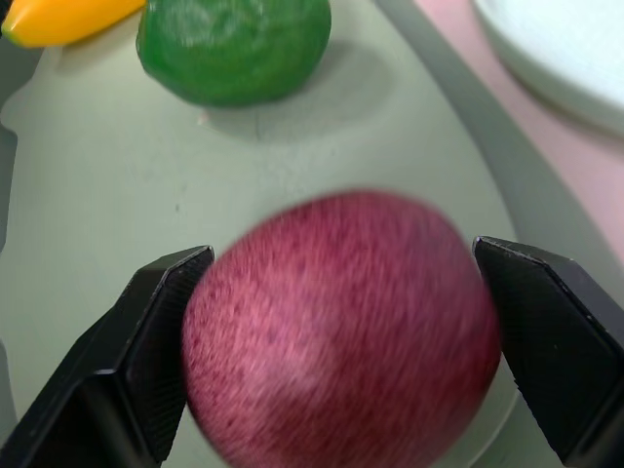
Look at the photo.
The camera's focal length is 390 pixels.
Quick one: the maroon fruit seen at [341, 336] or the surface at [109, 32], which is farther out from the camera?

The surface at [109, 32].

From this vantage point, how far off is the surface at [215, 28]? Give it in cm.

Roughly 12.1 cm.

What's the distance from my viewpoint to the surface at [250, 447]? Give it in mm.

Roughly 62 mm.

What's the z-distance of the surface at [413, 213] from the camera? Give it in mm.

Roughly 72 mm.

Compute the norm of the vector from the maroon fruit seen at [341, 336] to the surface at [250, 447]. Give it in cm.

Roughly 2.4 cm.

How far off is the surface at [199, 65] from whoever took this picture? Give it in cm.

Roughly 12.8 cm.

